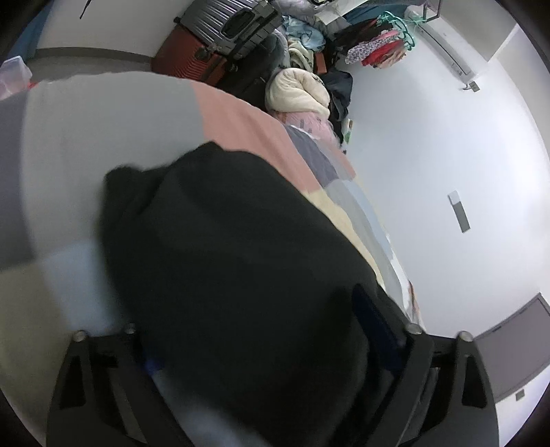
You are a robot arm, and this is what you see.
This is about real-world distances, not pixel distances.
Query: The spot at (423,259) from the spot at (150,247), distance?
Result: 1715 millimeters.
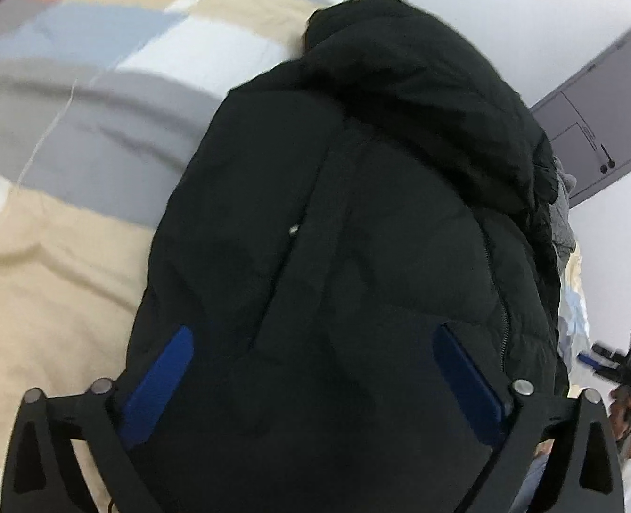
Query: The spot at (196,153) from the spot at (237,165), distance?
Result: 29 millimeters.
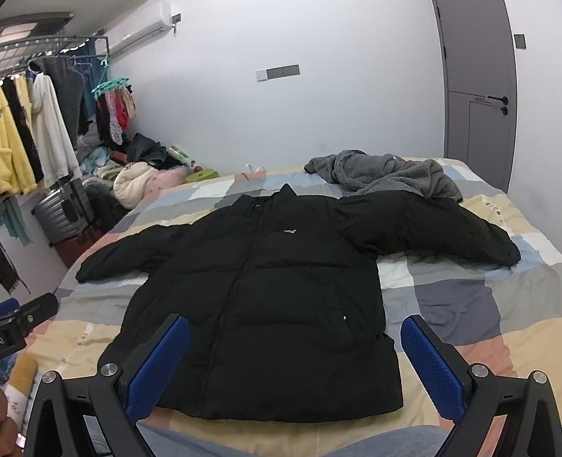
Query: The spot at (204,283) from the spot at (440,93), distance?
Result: 2097 millimeters.
